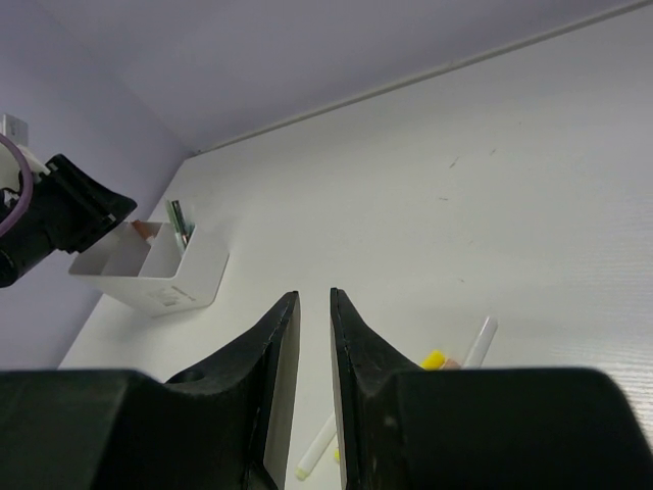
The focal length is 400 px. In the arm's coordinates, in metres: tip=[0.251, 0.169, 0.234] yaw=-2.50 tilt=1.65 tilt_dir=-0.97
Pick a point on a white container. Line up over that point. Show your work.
White container: at (155, 280)
Spot straight below the gripper: (484, 458)
Gap right in the image ≈ -0.317 m
Gap up in the image ≈ 0.233 m
Image right, in the arm's axes = (cos(yaw), sin(yaw)) = (cos(-2.50), sin(-2.50)) = (-0.801, -0.598)
Image up, in the arm's axes = (-sin(yaw), cos(yaw)) = (0.598, -0.801)
Move = gap right · image right + gap up · image up = -0.317 · (-0.801, -0.598) + 0.233 · (0.598, -0.801) = (0.393, 0.003) m
New position = tip + move = (0.251, 0.169) + (0.393, 0.003) = (0.644, 0.172) m
Length of the move = √(0.393² + 0.003²) = 0.393 m
Lined up before the move (within 0.02 m)? 0.393 ≥ 0.02, so no
